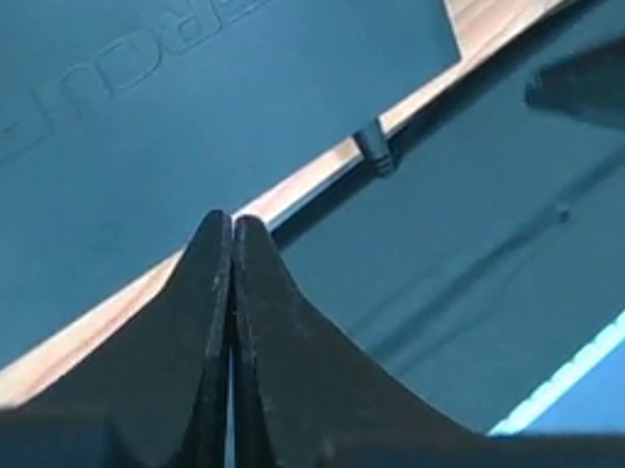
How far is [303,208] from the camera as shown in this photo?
27.3 centimetres

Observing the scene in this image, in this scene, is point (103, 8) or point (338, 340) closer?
point (338, 340)

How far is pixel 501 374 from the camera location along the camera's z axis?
33.9cm

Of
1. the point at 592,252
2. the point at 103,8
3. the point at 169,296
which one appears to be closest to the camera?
the point at 169,296

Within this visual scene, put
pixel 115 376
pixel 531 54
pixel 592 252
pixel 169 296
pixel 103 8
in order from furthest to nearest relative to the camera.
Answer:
pixel 592 252 > pixel 531 54 > pixel 103 8 > pixel 169 296 > pixel 115 376

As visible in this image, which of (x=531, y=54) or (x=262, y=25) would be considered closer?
(x=262, y=25)

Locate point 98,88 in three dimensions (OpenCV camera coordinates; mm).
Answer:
(-46, -31, 201)

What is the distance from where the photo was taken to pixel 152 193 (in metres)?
0.22

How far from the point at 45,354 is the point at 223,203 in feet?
0.21

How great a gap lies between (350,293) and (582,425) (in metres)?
0.13

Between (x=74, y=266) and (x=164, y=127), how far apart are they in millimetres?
37

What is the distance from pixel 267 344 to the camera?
95mm

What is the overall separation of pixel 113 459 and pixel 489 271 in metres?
0.29

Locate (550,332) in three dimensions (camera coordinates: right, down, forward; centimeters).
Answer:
(8.2, 3.3, 34.4)

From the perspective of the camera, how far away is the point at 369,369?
91 mm

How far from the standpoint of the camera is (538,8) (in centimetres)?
29.0

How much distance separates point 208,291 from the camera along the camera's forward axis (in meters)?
0.11

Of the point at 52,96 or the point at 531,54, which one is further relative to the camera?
the point at 531,54

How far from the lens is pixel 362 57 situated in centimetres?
23.3

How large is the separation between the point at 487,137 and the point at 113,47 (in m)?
0.14

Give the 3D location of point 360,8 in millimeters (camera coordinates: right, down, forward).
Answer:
(11, -54, 227)

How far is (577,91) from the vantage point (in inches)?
8.80

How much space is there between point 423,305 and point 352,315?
2.7 cm
